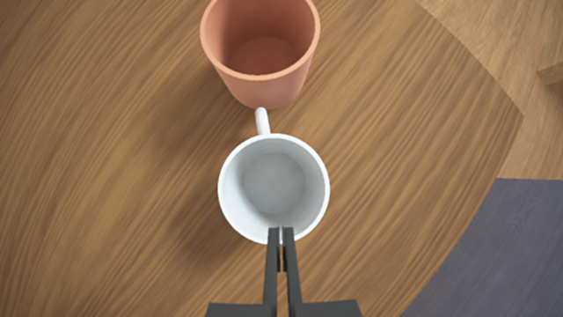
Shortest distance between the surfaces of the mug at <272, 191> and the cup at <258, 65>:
0.3 inches
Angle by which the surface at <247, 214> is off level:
85 degrees
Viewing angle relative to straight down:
2 degrees
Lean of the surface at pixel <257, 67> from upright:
90 degrees
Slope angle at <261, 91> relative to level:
89 degrees
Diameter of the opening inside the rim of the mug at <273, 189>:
3.3 inches
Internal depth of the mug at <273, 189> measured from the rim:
3.5 inches
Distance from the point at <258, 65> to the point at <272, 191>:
5.7 inches
